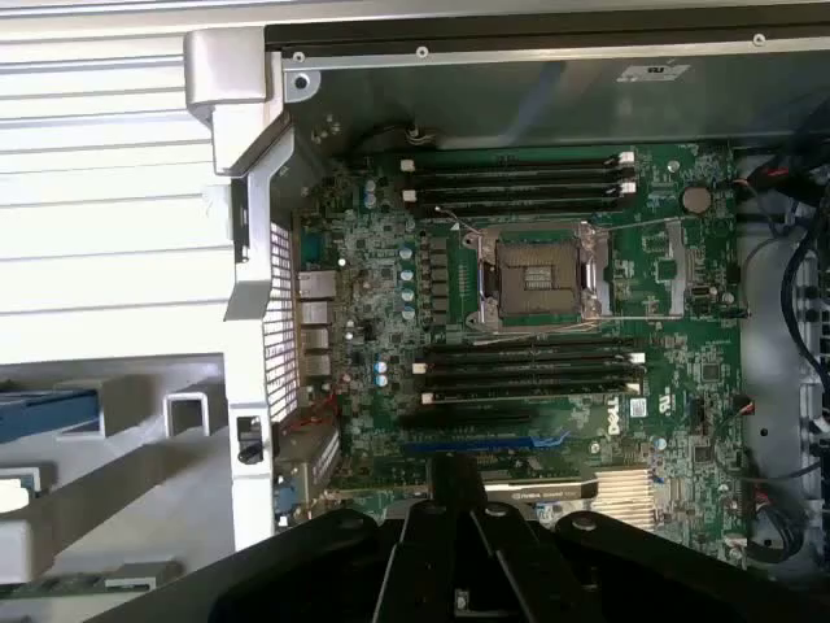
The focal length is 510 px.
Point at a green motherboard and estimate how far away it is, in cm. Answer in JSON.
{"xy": [457, 252], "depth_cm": 35.9}
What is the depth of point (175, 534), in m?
0.374
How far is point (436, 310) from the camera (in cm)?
35.4
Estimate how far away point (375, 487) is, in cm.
31.8
